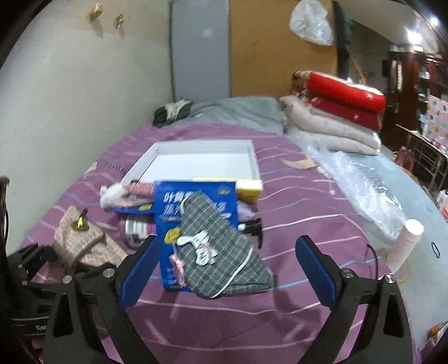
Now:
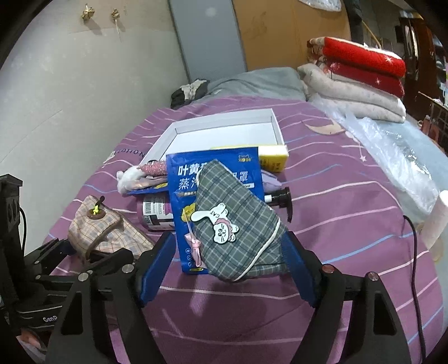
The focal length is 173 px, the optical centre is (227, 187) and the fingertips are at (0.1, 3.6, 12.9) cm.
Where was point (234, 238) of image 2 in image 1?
[213, 261]
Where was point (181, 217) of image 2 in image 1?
[164, 239]
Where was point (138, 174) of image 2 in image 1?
[122, 192]
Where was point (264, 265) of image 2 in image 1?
[238, 284]
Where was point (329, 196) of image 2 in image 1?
[298, 227]
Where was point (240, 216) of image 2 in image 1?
[219, 243]
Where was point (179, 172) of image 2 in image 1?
[165, 199]
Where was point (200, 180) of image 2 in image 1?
[185, 209]
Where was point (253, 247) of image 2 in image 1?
[229, 269]
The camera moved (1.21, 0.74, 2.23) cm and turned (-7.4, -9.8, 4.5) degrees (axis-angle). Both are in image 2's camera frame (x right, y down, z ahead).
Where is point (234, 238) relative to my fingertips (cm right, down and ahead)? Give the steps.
Same point in image 1: (213, 261)
Lens distortion: too large to triangulate
Estimated depth: about 12.8 cm
Right of the camera = (x - centre x) * depth / focal length = (234 - 227) * 12.8 / 173 = 0.5 cm
Down from the camera = (y - centre y) * depth / focal length = (238 - 187) * 12.8 / 173 = 3.8 cm
Offset = (right, down, depth) - fingertips = (0.5, 3.8, 12.8) - (0.1, 3.6, 12.9) = (0.4, 0.2, -0.1) cm
Between the fingers? yes
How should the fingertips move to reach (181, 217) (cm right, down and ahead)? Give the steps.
Same point in image 1: (164, 239)
Lens distortion: too large to triangulate
Estimated depth: about 16.3 cm
Right of the camera: about -4.6 cm
Down from the camera: about 2.9 cm
Offset = (right, down, depth) - fingertips = (-4.6, 2.9, 16.3) - (0.1, 3.6, 12.9) = (-4.7, -0.7, 3.4) cm
Between the fingers? no
